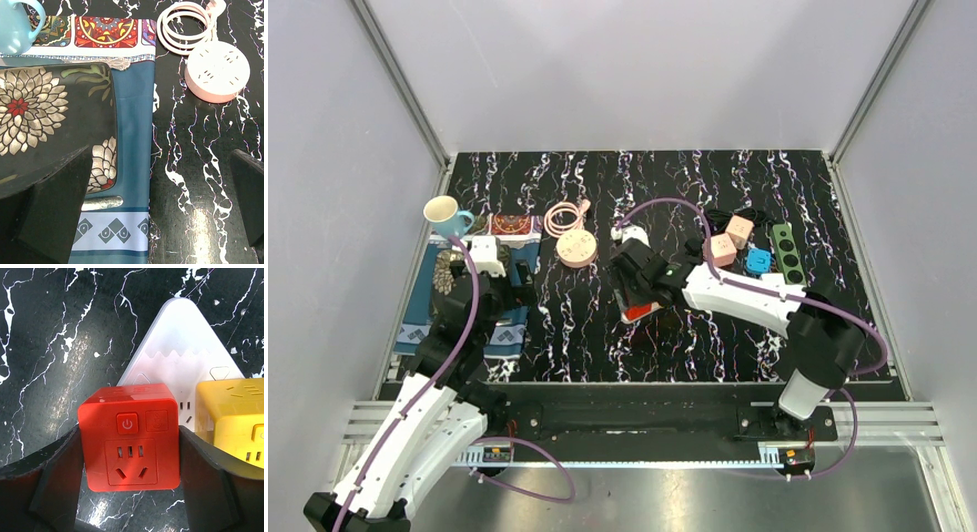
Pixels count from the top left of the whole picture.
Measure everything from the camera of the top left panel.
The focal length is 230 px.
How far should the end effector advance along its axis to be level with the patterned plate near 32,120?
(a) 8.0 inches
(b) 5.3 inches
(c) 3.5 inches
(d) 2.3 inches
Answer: b
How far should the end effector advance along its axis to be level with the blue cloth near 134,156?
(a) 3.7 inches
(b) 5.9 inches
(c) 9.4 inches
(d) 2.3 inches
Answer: a
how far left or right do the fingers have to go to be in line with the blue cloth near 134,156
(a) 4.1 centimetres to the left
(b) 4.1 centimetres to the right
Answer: a
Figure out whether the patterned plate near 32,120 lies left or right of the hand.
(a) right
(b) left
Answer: b
